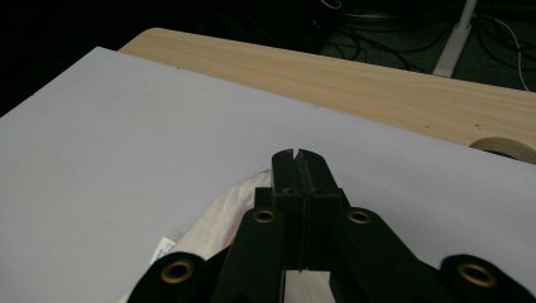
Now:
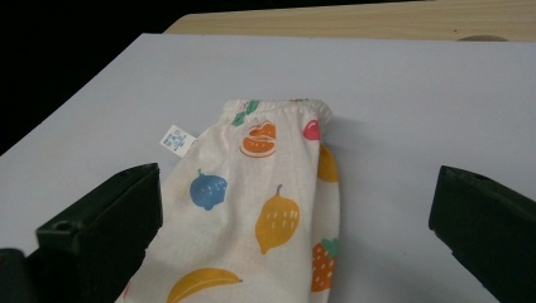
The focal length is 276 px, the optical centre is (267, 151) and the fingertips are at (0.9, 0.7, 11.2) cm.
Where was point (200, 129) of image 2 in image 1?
[182, 228]
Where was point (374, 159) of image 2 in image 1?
out of view
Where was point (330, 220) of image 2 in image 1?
out of view
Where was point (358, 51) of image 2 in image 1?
[378, 141]
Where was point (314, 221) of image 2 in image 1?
out of view
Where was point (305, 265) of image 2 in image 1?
out of view
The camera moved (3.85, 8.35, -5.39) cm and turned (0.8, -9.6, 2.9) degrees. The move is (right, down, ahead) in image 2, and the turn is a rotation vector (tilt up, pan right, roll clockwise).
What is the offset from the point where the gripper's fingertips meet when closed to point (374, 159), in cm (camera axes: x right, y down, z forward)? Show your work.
Same point in image 1: out of view, so can't triangulate
Depth by eye ≈ 18.0 cm
Right of the camera = (x - centre x) · depth / focal length = (374 - 267) · 18.0 / 276 = 7.0 cm
Down from the camera = (y - centre y) · depth / focal length = (159 - 151) · 18.0 / 276 = 0.5 cm
From the fingertips = (right, down, depth) - fingertips = (7.0, 0.5, 18.0) - (0.9, 0.7, 11.2) = (6.1, -0.2, 6.8) cm
Would closing now pinch that exact spot? no
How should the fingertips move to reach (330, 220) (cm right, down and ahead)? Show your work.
Same point in image 1: out of view, so can't triangulate
Depth by eye ≈ 15.5 cm
Right of the camera = (x - centre x) · depth / focal length = (330 - 267) · 15.5 / 276 = 3.5 cm
Down from the camera = (y - centre y) · depth / focal length = (220 - 151) · 15.5 / 276 = 3.9 cm
From the fingertips = (right, down, depth) - fingertips = (3.5, 3.9, 15.5) - (0.9, 0.7, 11.2) = (2.6, 3.2, 4.3) cm
Would closing now pinch that exact spot? no
